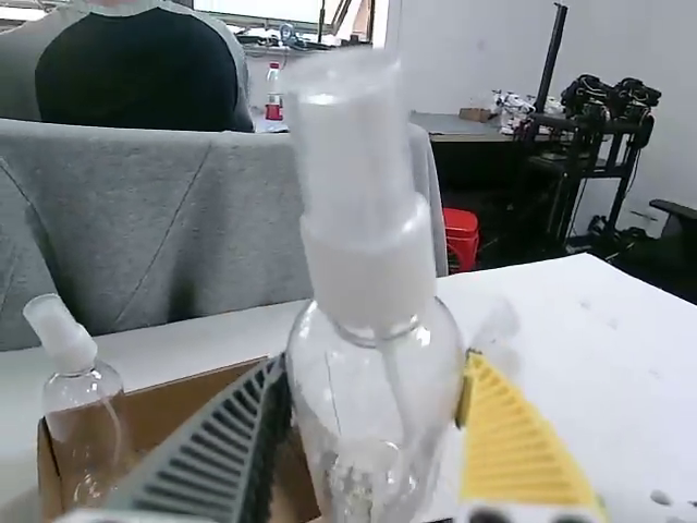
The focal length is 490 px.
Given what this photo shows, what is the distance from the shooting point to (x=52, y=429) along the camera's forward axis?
1.023 feet

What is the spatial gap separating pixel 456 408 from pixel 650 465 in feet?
1.185

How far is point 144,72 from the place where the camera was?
0.862 m

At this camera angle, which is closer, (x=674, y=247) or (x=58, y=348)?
(x=58, y=348)

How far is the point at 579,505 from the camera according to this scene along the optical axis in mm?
76

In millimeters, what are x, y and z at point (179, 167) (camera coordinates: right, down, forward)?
(-170, -94, 489)

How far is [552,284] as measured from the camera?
677mm

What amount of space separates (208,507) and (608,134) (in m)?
2.606

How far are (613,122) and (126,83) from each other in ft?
7.110

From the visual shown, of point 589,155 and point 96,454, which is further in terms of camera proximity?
point 589,155

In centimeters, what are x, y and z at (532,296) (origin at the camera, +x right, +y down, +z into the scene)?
(23.6, 4.5, 64.1)

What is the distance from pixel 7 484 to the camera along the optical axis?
351 mm

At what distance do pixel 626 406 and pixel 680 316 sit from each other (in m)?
0.236

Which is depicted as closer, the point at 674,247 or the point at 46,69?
the point at 46,69

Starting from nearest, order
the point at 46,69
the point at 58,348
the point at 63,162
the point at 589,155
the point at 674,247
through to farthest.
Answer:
the point at 58,348, the point at 63,162, the point at 46,69, the point at 674,247, the point at 589,155

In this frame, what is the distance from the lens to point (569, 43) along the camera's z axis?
2921 millimetres

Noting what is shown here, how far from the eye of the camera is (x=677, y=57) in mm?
2331

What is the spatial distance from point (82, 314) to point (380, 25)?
102.10 inches

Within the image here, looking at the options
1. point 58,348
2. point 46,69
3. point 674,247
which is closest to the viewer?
point 58,348

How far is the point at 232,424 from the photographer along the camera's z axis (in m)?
0.094

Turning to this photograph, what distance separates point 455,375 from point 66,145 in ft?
1.533

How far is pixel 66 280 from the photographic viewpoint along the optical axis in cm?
52.0

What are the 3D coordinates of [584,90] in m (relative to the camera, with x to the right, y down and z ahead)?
(1.097, -0.802, 2.315)
